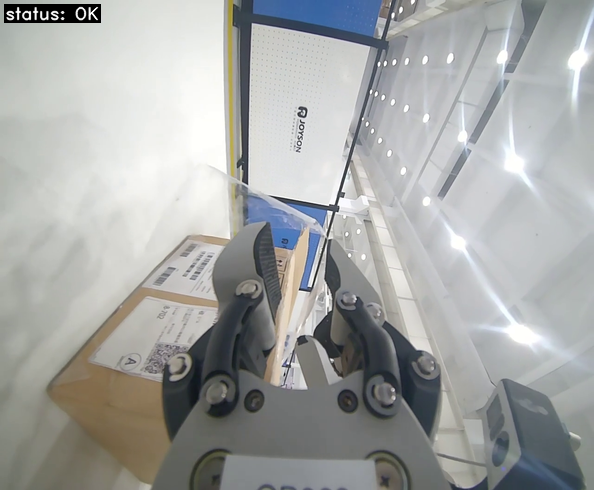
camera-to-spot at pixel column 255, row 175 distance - 7.8 ft
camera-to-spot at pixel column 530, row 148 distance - 11.9 ft
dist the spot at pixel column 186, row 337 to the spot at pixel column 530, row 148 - 18.6 ft
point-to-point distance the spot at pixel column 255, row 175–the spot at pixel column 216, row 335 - 8.1 ft
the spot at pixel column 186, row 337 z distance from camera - 0.6 ft
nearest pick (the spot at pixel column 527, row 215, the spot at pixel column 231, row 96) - the spot at pixel column 231, row 96
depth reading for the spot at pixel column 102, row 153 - 0.5 ft
